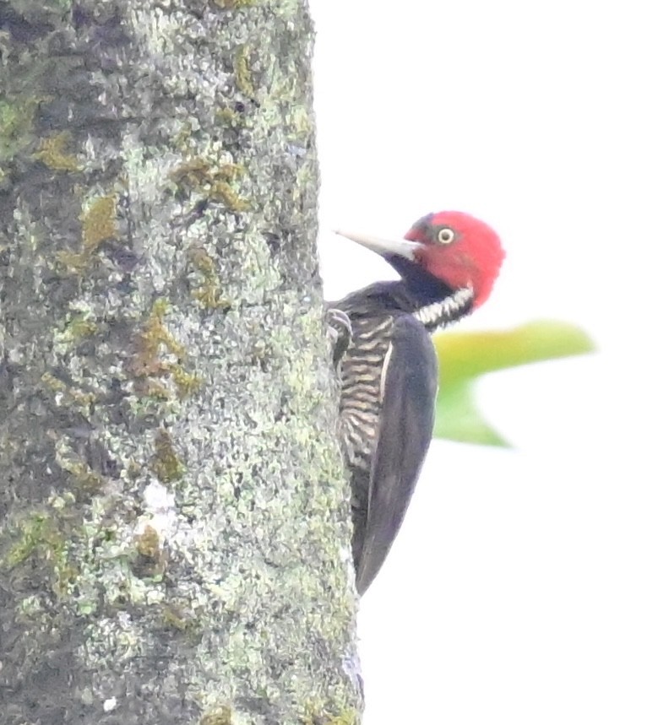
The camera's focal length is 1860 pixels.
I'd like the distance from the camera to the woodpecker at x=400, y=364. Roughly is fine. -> 1.17 m.
